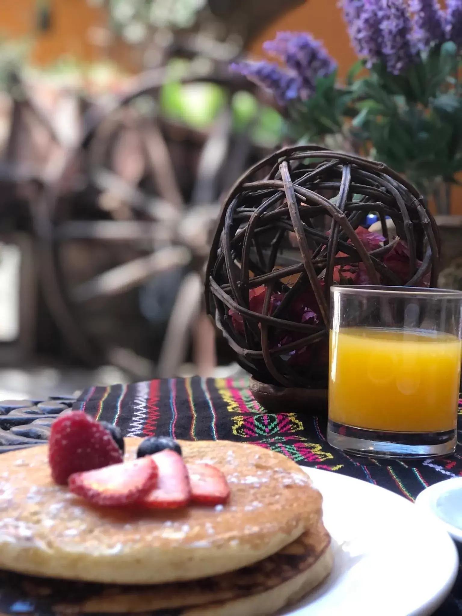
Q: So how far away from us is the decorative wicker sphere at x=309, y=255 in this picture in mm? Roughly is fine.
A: It's 543 millimetres away.
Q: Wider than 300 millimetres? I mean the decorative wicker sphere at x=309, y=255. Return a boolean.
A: False
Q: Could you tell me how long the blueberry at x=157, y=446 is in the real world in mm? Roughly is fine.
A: It's 17 millimetres long.
